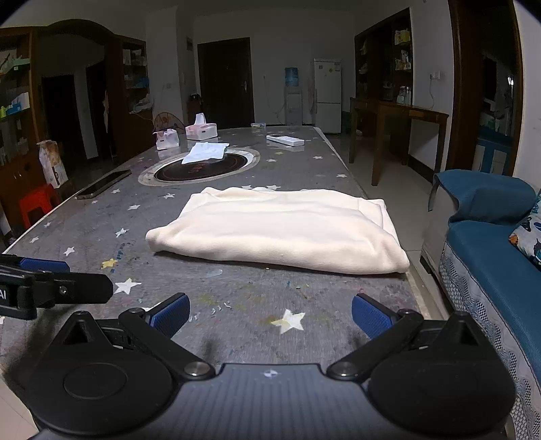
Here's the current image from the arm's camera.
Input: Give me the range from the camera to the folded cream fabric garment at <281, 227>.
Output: 27 cm
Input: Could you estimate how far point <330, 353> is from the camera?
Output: 16 cm
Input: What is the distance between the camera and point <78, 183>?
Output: 305 cm
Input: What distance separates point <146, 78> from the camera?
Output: 338 cm
